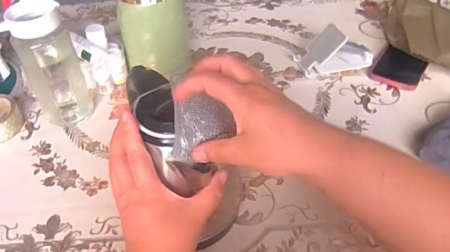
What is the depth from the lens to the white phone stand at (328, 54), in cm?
66.0
